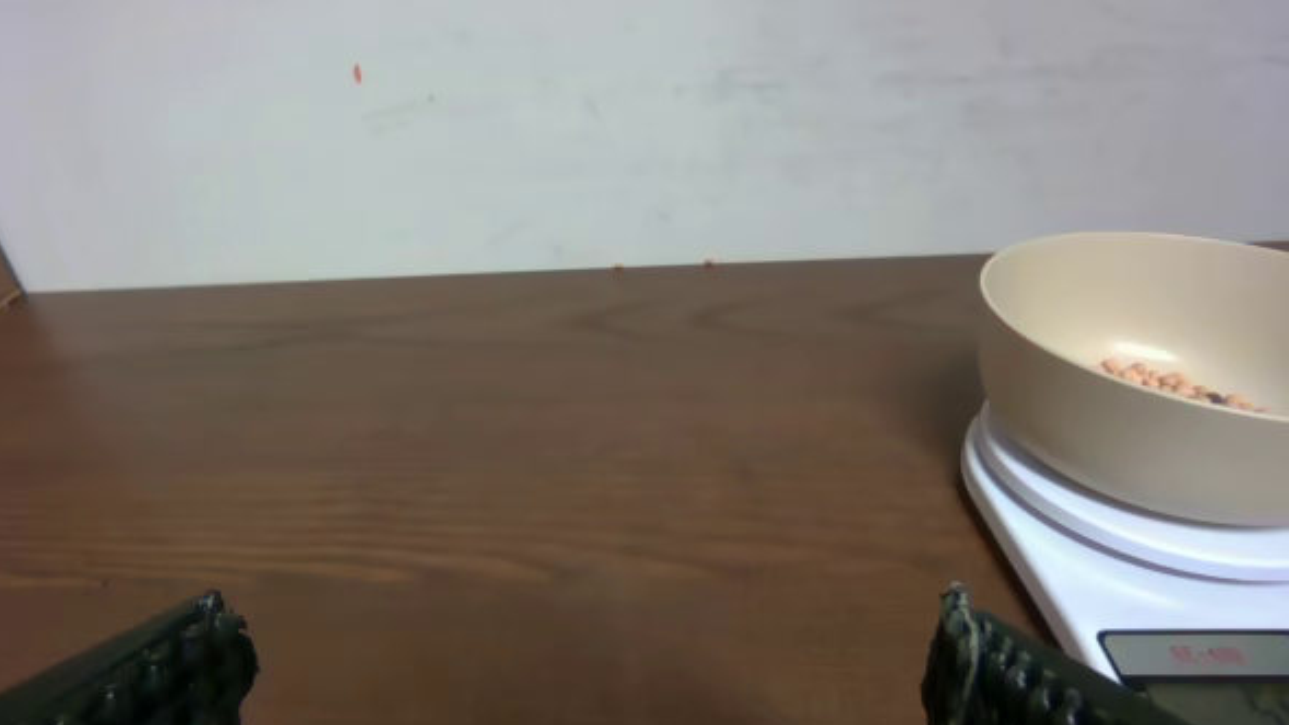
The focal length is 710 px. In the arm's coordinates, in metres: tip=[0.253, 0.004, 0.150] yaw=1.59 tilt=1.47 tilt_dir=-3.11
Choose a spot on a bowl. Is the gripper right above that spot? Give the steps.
Bowl: pixel (1169, 303)
Spot straight below the gripper: below the picture
Gap right in the picture ≈ 0.280 m
Gap up in the picture ≈ 0.260 m
Picture right, in the arm's axes = (cos(yaw), sin(yaw)) = (cos(1.59), sin(1.59)) = (-0.019, 1.000)
Picture up, in the arm's axes = (-sin(yaw), cos(yaw)) = (-1.000, -0.019)
Move = gap right × picture right + gap up × picture up = 0.280 × (-0.019, 1.000) + 0.260 × (-1.000, -0.019) = (-0.265, 0.275) m
Target = tip + move = (0.253, 0.004) + (-0.265, 0.275) = (-0.012, 0.279) m
Distance to move = √((-0.265)² + 0.275²) = 0.382 m
Lined up (within 0.02 m)? 0.382 ≥ 0.02, so no
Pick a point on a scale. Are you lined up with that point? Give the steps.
Scale: pixel (1160, 590)
Spot straight below the gripper: below the picture
Gap right in the picture ≈ 0.206 m
Gap up in the picture ≈ 0.126 m
Picture right, in the arm's axes = (cos(yaw), sin(yaw)) = (cos(1.59), sin(1.59)) = (-0.019, 1.000)
Picture up, in the arm's axes = (-sin(yaw), cos(yaw)) = (-1.000, -0.019)
Move = gap right × picture right + gap up × picture up = 0.206 × (-0.019, 1.000) + 0.126 × (-1.000, -0.019) = (-0.130, 0.204) m
Target = tip + move = (0.253, 0.004) + (-0.130, 0.204) = (0.123, 0.208) m
Distance to move = √((-0.130)² + 0.204²) = 0.242 m
Lined up (within 0.02 m)? 0.242 ≥ 0.02, so no
